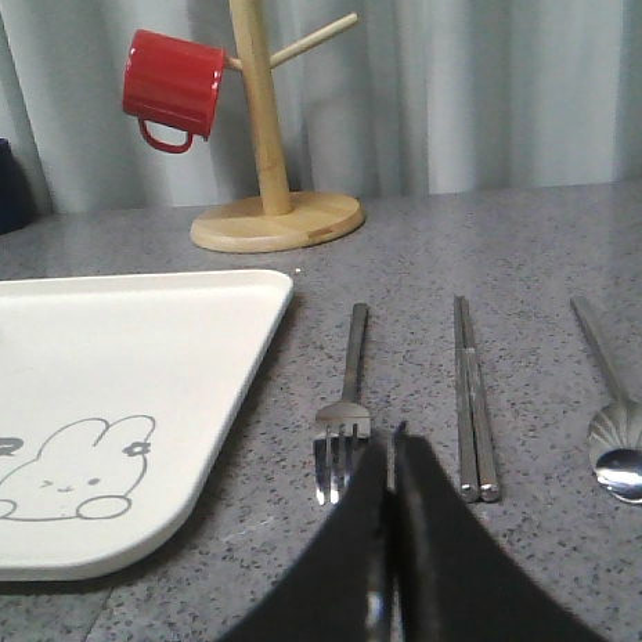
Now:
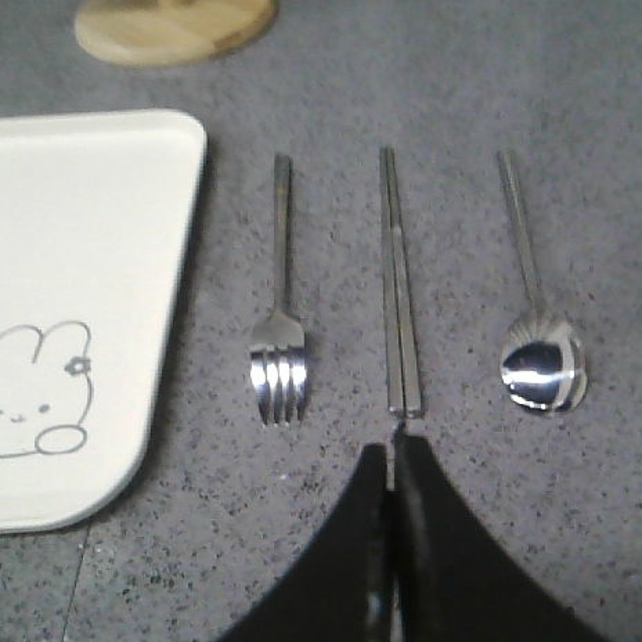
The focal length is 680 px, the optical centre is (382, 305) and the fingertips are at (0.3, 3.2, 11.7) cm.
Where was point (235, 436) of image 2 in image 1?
[288, 513]
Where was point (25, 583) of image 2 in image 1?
[26, 640]
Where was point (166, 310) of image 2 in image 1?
[232, 403]
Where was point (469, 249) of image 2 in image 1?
[547, 368]
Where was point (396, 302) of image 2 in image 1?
[469, 400]
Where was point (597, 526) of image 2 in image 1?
out of view
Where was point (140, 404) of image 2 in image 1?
[190, 475]
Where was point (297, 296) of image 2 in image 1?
[366, 400]
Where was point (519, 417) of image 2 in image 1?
[615, 505]
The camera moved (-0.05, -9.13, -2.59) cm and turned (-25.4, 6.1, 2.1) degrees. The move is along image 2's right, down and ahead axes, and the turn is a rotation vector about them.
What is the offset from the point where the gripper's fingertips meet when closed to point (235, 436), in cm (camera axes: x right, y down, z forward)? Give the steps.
Match in image 1: (288, 513)
Lens distortion: small
Corrected for the turn = (288, 513) rotated by (25.4, -6.1, -2.1) degrees = (218, 210)
Disparity in y = 210 - 436 = -226 px
Pixels from centre = 210 - 305 = -95 px
Depth = (focal length * move down - pixels from centre * move ahead) / disparity = (680 * (-9.13) - (-95) * (-2.59)) / (-226) = (-6208.4 - 246.05) / (-226) = -6454.45 / (-226) = 28.6 cm
Right of the camera = (x - centre x) * depth / focal length = (235 - 382) * 28.6 / 680 = -6.2 cm
Down from the camera = (y - centre y) * depth / focal length = (436 - 305) * 28.6 / 680 = 5.5 cm
From the fingertips = (right, down, depth) - fingertips = (-6.2, 5.5, 28.6) - (0.3, 3.2, 11.7) = (-6.5, 2.3, 16.9) cm
Between the fingers? no
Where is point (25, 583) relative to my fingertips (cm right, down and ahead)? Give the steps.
Match in image 1: (26, 640)
Lens distortion: small
Corrected for the turn = (26, 640) rotated by (25.4, -6.1, -2.1) degrees = (-19, 337)
Disparity in y = 337 - 583 = -246 px
Pixels from centre = 337 - 305 = 32 px
Depth = (focal length * move down - pixels from centre * move ahead) / disparity = (680 * (-9.13) - 32 * (-2.59)) / (-246) = (-6208.4 - (-82.88)) / (-246) = -6125.52 / (-246) = 24.9 cm
Right of the camera ≈ -12.9 cm
Down from the camera ≈ 10.1 cm
From the fingertips = (right, down, depth) - fingertips = (-12.9, 10.1, 24.9) - (0.3, 3.2, 11.7) = (-13.2, 6.9, 13.2) cm
Between the fingers? no
